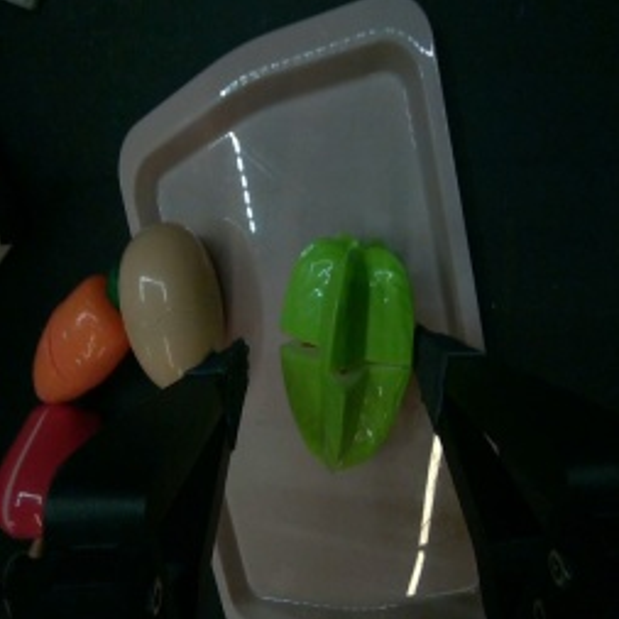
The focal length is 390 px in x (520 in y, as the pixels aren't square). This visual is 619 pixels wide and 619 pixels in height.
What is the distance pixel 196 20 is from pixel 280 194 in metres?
0.063

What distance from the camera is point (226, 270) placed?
17.4cm

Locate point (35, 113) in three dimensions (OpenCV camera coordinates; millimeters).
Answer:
(-138, -74, 192)

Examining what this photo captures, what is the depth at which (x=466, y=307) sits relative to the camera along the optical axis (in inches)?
5.61

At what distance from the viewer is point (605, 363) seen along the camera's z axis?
13.8 cm

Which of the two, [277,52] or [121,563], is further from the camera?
[277,52]

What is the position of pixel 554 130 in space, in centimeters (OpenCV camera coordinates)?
(8.5, -4.6, 13.1)

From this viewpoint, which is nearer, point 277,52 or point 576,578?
point 576,578

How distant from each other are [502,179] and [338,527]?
0.131 meters

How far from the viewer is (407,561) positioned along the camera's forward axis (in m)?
0.170

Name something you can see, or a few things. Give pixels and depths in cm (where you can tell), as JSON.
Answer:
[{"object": "pink cutting board", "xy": [292, 145], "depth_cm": 15.5}, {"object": "green vegetable", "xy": [346, 341]}]

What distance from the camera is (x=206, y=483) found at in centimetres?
11.3

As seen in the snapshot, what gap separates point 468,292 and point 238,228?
3.80 inches

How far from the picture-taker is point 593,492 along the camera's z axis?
0.070 metres

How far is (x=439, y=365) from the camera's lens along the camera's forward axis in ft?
0.399

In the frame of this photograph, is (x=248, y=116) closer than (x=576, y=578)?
No

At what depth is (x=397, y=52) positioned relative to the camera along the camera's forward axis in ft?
0.439

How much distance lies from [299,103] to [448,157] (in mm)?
59
